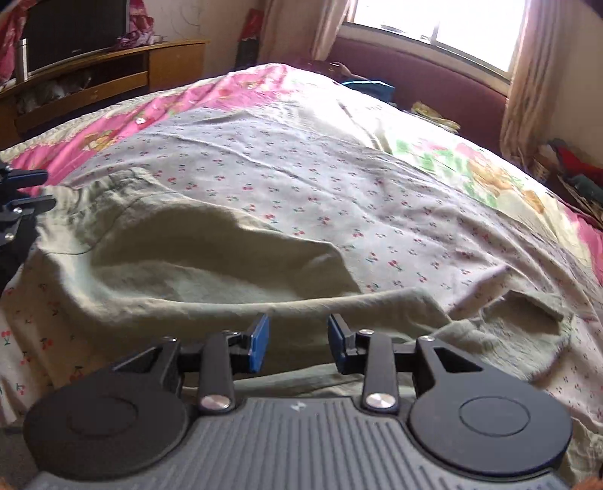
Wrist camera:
What's the distance from my viewpoint to pixel 273,280?
~251 millimetres.

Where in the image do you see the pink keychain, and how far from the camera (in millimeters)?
Not visible.

Is pixel 202,260 nearer the camera than pixel 524,287 is? True or false?
True.

